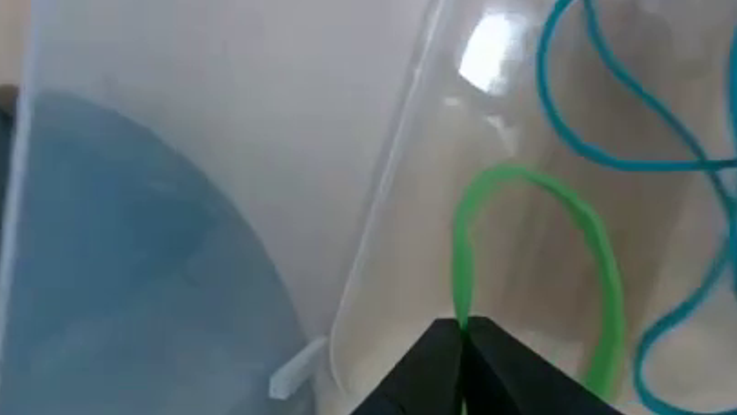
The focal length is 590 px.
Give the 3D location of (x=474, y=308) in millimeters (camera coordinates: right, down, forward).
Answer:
(22, 21, 119)

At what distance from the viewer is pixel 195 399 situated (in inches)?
5.02

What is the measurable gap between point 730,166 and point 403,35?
0.211 ft

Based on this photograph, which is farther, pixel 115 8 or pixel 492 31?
pixel 115 8

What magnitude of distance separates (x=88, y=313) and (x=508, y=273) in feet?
0.286

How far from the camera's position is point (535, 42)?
107mm

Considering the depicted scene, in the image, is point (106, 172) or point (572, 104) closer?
point (572, 104)

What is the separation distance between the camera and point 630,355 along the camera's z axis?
110mm

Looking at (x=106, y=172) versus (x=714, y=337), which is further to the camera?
(x=106, y=172)

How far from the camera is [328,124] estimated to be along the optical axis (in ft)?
0.401

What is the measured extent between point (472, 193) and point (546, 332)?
32 millimetres

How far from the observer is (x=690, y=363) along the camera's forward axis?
107 millimetres

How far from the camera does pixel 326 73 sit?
0.396 ft

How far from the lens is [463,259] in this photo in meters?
0.118

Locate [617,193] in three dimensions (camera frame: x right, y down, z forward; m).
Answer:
(0.046, -0.003, 0.107)

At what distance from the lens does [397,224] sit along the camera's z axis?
121mm

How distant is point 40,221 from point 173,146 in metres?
0.031

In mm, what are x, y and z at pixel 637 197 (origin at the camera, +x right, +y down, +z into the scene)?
(50, -2, 106)

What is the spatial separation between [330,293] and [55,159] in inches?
2.53

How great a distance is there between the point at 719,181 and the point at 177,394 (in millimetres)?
116

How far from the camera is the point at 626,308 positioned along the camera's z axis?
0.358ft
